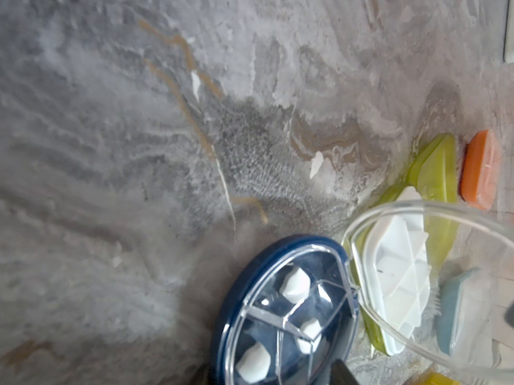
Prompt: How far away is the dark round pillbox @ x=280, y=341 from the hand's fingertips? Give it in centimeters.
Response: 1.3 centimeters

